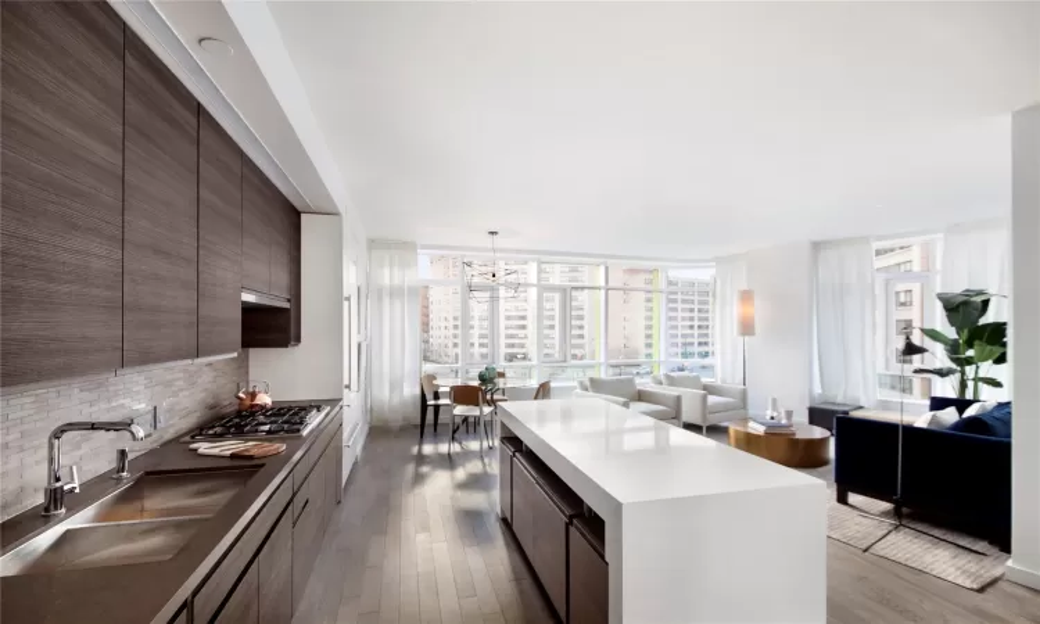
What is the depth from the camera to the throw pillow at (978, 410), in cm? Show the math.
Edges: (964, 412), (997, 403)
Actual size parallel to the image plane ≈ 27.3 cm
Size in pixels = sqrt((997 - 964)^2 + (412 - 403)^2) = 34 px
Focal length ≈ 470 px
Distance = focal length * actual size / size in pixels = 470 * 27.3 / 34 = 377.4 cm
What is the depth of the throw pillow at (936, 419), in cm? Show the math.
Edges: (913, 425), (959, 415)
Actual size parallel to the image plane ≈ 35.3 cm
Size in pixels = sqrt((959 - 913)^2 + (425 - 415)^2) = 47 px
Distance = focal length * actual size / size in pixels = 470 * 35.3 / 47 = 353.0 cm
